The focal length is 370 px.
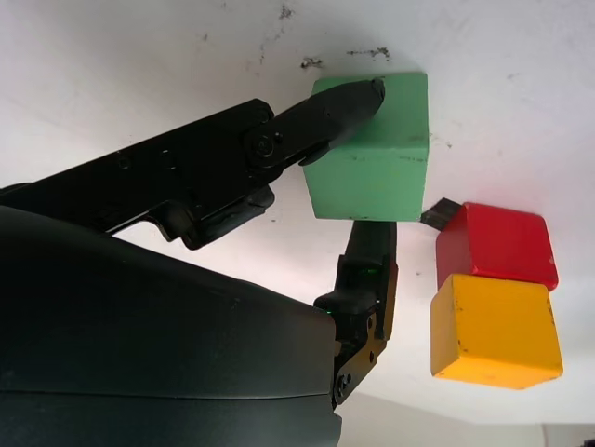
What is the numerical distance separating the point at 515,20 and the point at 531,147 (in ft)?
0.22

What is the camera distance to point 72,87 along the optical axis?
19.1 cm

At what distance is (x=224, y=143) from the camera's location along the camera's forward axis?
0.09 m

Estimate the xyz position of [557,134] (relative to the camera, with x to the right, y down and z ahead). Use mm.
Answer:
(119, -42, 170)

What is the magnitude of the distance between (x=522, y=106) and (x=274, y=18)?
114 millimetres

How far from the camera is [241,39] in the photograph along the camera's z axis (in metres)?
0.16

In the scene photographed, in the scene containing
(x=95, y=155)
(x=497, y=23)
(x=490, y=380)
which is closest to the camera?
(x=497, y=23)

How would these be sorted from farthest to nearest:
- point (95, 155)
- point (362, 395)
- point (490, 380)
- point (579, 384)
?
point (362, 395), point (579, 384), point (95, 155), point (490, 380)

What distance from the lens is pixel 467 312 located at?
182 mm

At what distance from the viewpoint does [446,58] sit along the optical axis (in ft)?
0.49

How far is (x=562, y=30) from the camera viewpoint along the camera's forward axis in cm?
13.3

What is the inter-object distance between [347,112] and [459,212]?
0.471 ft

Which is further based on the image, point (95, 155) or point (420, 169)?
point (95, 155)

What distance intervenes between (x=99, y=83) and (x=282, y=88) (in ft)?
0.32

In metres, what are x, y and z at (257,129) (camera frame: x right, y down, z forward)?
(-0.012, -0.024, 0.092)

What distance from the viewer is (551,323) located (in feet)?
0.59

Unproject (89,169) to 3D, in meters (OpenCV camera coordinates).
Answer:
(-0.042, -0.011, 0.071)

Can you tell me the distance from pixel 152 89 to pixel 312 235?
147 millimetres

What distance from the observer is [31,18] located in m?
0.16

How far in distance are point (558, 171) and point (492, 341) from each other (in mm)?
94

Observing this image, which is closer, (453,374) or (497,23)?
(497,23)

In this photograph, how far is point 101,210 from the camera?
72mm
